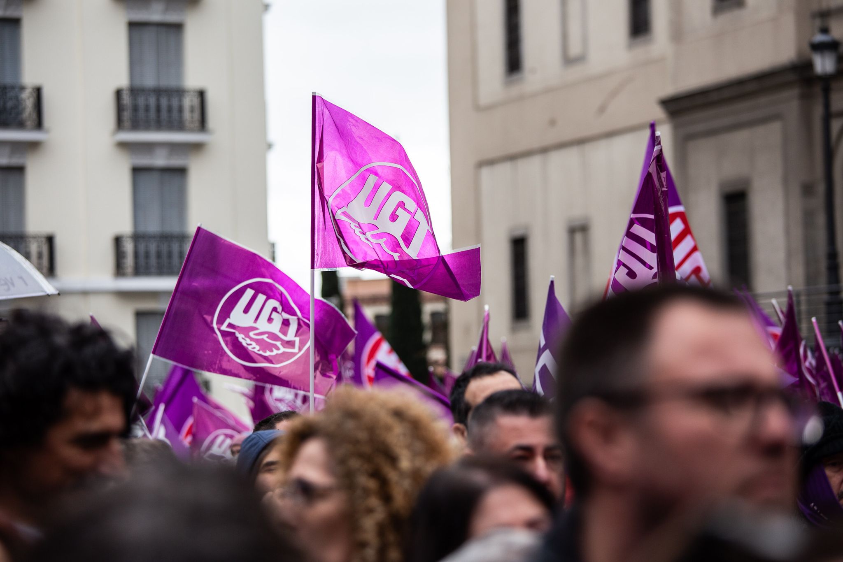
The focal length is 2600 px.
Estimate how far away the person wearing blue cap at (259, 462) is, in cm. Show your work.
Endpoints: (274, 429), (264, 496)
Real span ≈ 28.5 cm
Span in pixels = √((274 - 264)² + (496 - 429)²) = 68 px
Distance = focal length · real span / span in pixels = 2600 · 28.5 / 68 = 1089.7 cm
